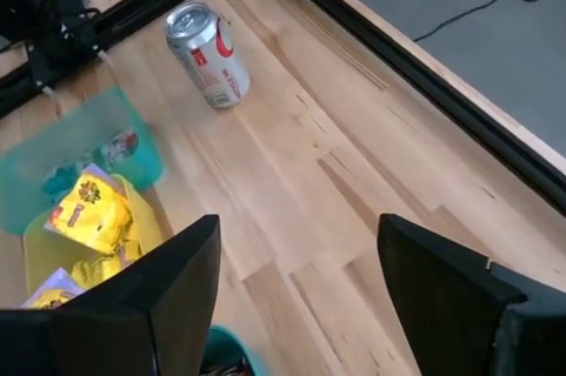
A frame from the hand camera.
Is it the teal bin located at (102, 128) or the silver can that's farther from the camera? Reply in plain English.
The teal bin lies farther out.

What's the actual width across the silver can? Reply in plain English.
Somewhere near 6.1 cm.

Can you estimate how long the silver can is? Reply in plain English.
Approximately 12.8 cm.

